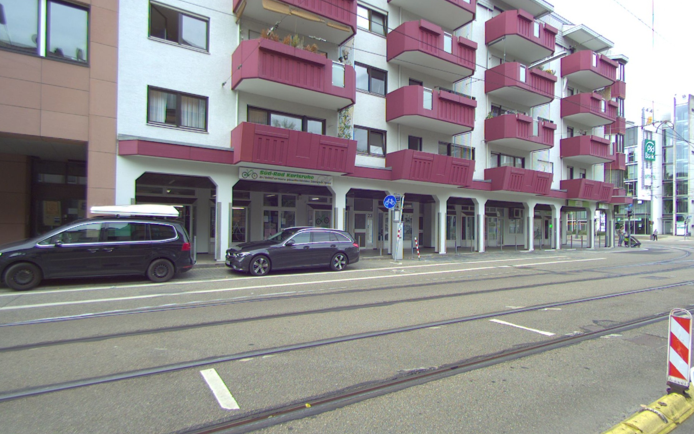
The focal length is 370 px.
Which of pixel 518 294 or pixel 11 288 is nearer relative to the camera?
pixel 518 294

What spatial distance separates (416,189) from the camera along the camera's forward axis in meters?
19.0

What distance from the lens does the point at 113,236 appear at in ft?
31.7

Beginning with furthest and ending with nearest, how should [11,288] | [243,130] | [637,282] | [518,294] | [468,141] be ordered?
[468,141] > [243,130] > [637,282] > [11,288] > [518,294]

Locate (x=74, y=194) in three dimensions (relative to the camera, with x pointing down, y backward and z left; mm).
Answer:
(-877, -15357, 11197)

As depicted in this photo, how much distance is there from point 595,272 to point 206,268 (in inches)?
493

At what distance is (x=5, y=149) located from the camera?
13.3 metres

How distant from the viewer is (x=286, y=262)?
1204 cm

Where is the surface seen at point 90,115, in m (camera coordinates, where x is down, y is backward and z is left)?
(-2.99, -11.52, 7.90)

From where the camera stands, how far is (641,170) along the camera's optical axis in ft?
231

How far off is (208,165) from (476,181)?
14.3 m

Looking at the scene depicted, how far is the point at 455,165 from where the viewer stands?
733 inches

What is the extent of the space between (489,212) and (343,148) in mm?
17297

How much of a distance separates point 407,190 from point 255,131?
8780 millimetres

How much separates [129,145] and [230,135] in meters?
3.24

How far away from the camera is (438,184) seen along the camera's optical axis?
19819 millimetres

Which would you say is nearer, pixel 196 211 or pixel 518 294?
pixel 518 294

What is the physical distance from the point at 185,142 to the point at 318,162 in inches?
186

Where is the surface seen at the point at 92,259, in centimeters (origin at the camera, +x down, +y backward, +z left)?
(104, -941, 642)

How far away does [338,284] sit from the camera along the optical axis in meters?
9.20

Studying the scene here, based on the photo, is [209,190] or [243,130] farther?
[209,190]

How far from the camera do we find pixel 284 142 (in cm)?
1353

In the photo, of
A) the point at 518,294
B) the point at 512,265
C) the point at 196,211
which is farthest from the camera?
the point at 196,211
